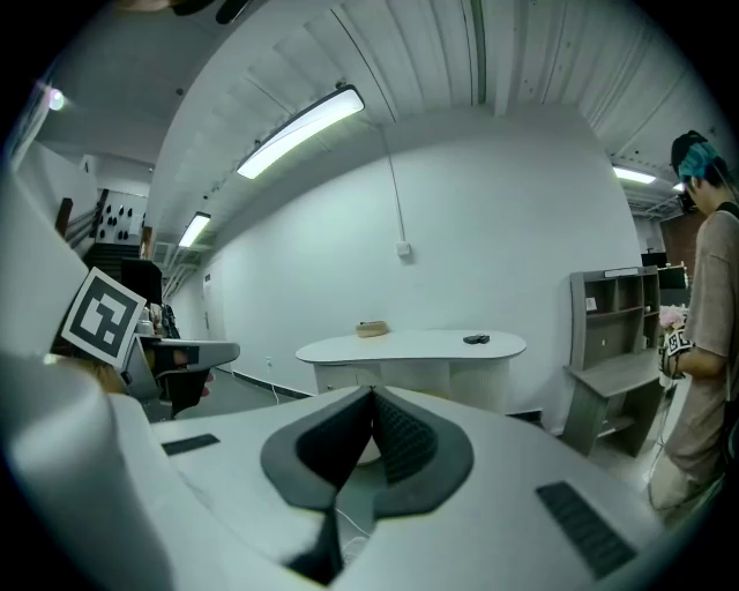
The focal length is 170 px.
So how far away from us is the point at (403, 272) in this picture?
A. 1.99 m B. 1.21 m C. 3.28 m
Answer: B. 1.21 m
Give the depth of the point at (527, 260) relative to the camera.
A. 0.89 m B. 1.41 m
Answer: A. 0.89 m
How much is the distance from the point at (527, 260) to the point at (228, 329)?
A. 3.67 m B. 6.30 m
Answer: A. 3.67 m
